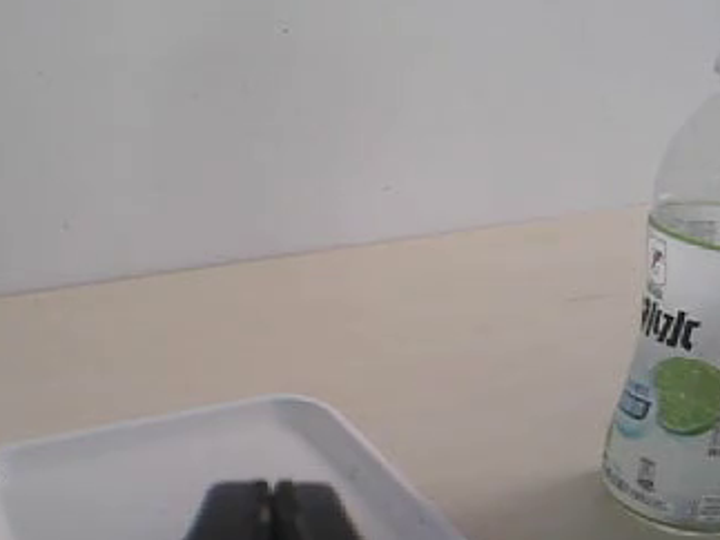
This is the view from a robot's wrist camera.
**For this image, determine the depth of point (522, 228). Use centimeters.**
About 88.7 centimeters.

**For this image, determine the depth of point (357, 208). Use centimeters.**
About 80.7 centimeters.

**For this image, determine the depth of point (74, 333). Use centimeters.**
About 64.9 centimeters.

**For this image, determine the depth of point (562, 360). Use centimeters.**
About 67.5 centimeters.

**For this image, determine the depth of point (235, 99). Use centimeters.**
About 71.9 centimeters.

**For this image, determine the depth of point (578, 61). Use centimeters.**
About 85.8 centimeters.

